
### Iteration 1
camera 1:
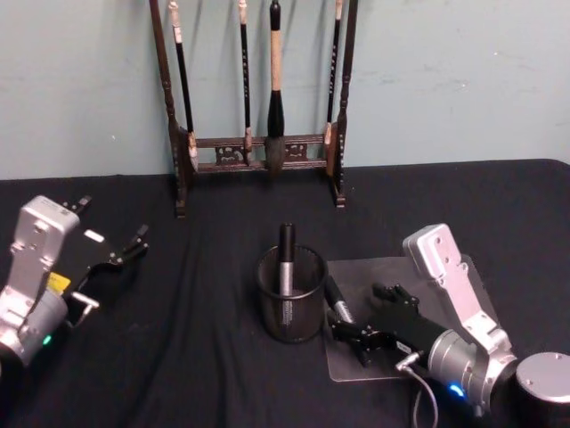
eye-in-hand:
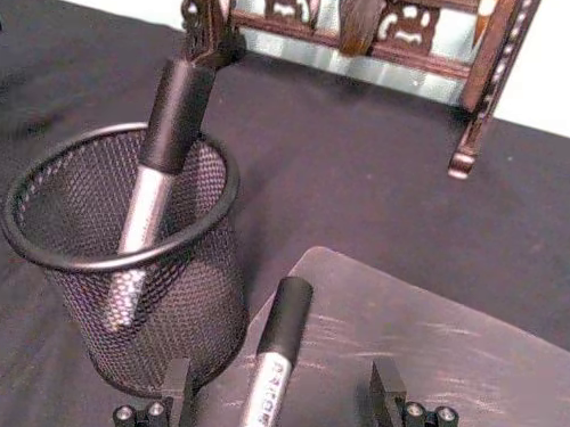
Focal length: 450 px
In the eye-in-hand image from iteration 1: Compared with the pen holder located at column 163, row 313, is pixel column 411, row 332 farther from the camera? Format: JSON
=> {"value": true}
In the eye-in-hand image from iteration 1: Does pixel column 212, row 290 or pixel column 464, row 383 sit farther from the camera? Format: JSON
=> {"value": "pixel column 464, row 383"}

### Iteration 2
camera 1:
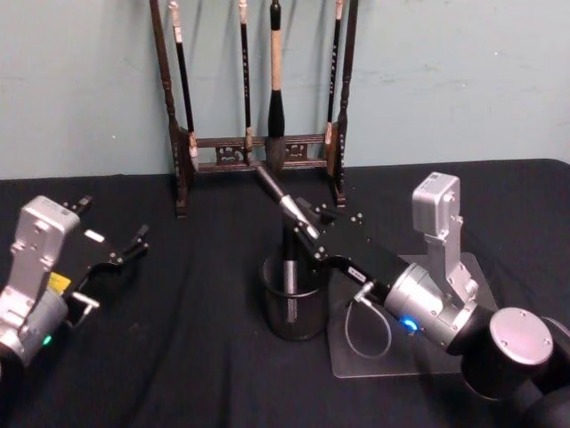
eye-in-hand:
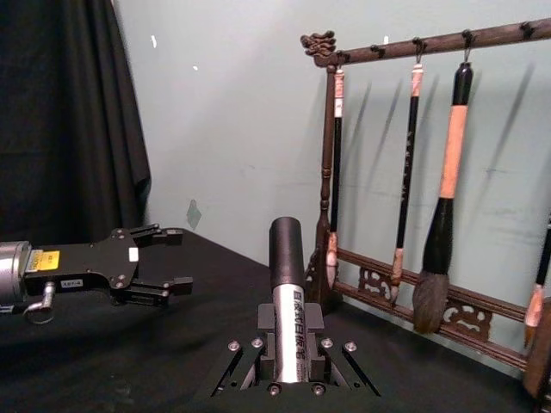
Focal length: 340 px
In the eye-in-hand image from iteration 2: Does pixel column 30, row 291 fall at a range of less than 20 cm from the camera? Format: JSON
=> {"value": false}
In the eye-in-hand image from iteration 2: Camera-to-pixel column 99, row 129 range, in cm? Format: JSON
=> {"value_cm": 88.8}
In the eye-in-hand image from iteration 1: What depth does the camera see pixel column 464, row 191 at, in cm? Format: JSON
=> {"value_cm": 31.7}
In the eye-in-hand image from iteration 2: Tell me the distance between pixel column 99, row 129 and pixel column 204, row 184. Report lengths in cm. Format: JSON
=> {"value_cm": 37.0}
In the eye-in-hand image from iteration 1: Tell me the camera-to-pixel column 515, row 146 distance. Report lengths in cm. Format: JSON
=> {"value_cm": 36.0}
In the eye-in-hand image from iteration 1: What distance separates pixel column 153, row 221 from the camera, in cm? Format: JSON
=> {"value_cm": 19.2}
